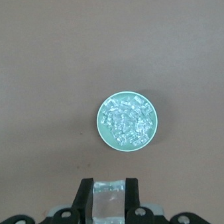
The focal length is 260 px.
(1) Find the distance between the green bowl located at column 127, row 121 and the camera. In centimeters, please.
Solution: It's roughly 58 cm from the lens.
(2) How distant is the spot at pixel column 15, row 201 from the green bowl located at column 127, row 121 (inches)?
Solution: It comes to 14 in.
